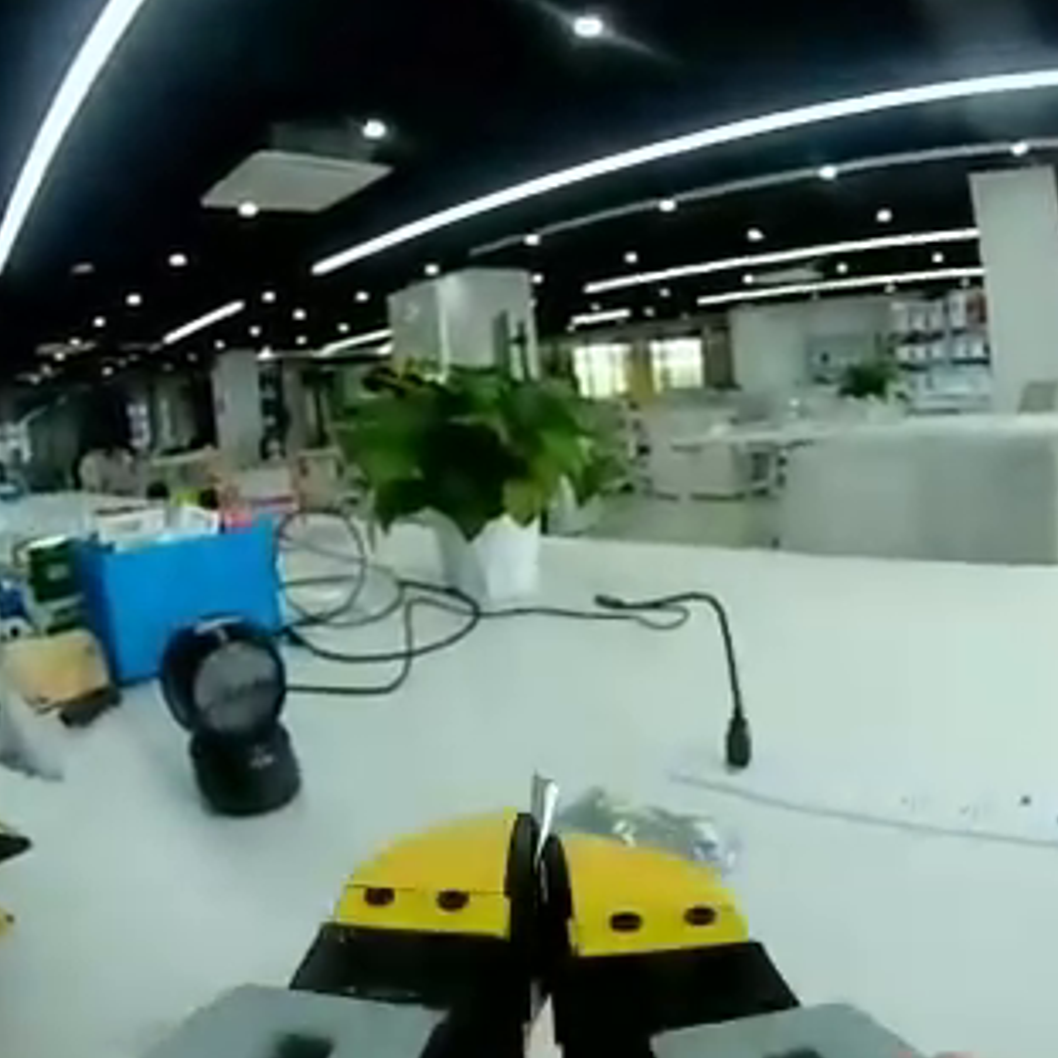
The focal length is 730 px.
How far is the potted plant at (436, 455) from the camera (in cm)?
93.8
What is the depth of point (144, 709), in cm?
61.1
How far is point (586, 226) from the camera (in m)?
5.249
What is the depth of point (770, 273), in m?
5.017
